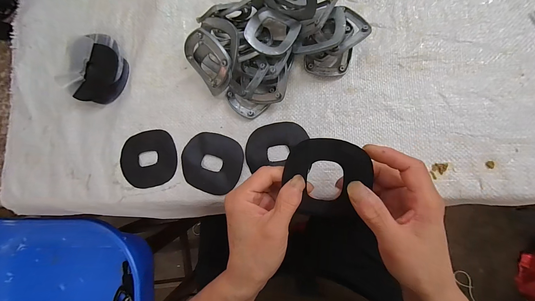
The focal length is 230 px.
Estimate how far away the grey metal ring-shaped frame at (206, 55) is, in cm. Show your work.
Endpoints: (189, 34), (227, 85)
Physical size ≈ 7.7 cm
Size in the image = sqrt((227 - 189)^2 + (85 - 34)^2) = 64 px
Depth = focal length * physical size / size in the image = 230 * 7.7 / 64 = 27.7 cm
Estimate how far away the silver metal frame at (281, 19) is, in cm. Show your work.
Endpoints: (247, 22), (293, 43)
Physical size ≈ 5.9 cm
Size in the image = sqrt((293 - 247)^2 + (43 - 22)^2) = 51 px
Depth = focal length * physical size / size in the image = 230 * 5.9 / 51 = 26.6 cm
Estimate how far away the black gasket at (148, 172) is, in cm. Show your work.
Endpoints: (149, 130), (149, 188)
Physical size ≈ 8.0 cm
Size in the image = 188 - 130 = 58 px
Depth = focal length * physical size / size in the image = 230 * 8.0 / 58 = 31.7 cm
